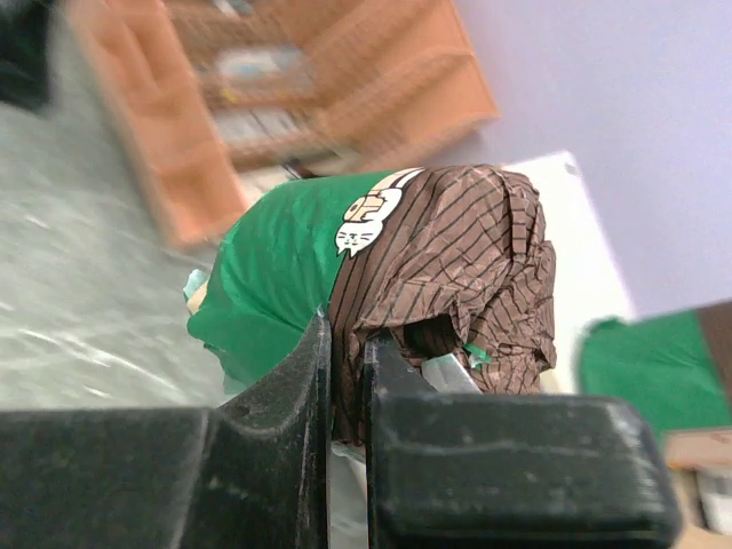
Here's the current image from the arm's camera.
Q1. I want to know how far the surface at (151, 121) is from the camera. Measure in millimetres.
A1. Somewhere near 513 millimetres.

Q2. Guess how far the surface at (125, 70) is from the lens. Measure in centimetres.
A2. The surface at (125, 70) sits about 51.2 centimetres away.

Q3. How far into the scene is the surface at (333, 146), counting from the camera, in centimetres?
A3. Depth: 66.7 centimetres.

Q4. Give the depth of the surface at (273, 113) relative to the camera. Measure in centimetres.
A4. Somewhere near 64.9 centimetres.

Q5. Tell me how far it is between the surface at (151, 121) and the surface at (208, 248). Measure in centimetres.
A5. Estimated: 15.8 centimetres.

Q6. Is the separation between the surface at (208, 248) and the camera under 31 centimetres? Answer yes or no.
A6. No.

